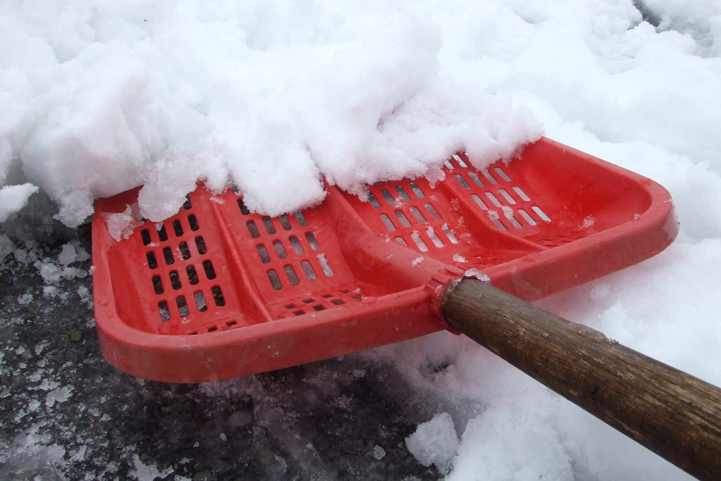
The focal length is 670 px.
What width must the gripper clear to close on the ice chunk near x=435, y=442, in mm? ~40 mm
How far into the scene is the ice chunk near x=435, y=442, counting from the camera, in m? ~0.484 m
